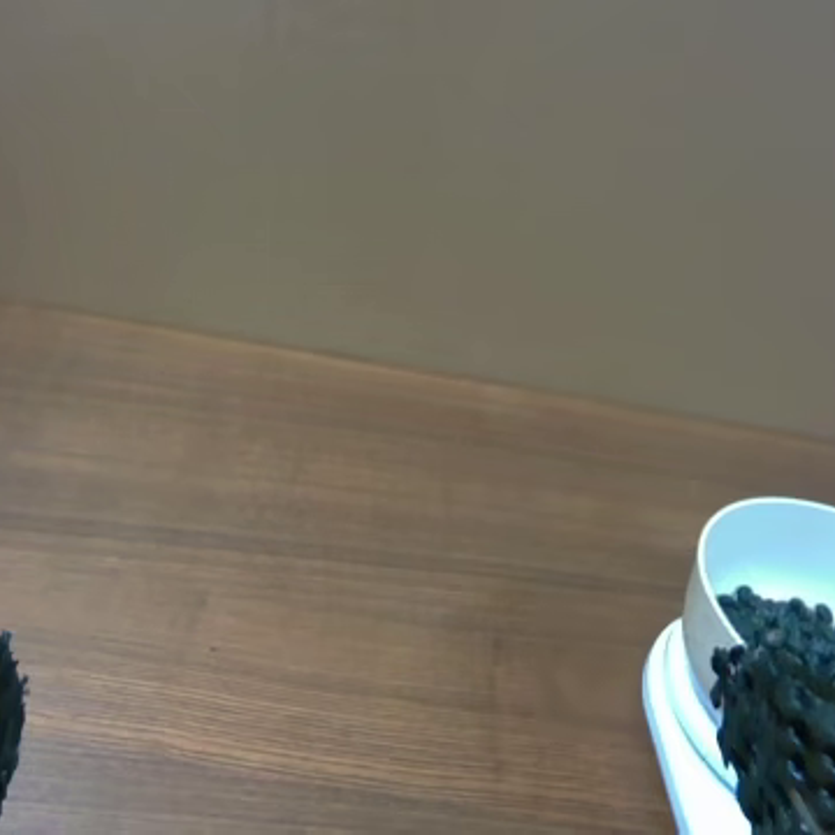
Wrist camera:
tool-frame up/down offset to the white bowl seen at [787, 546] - down: 17.5cm
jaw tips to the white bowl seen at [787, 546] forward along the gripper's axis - 27.4cm
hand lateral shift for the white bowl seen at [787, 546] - right: 22.2cm
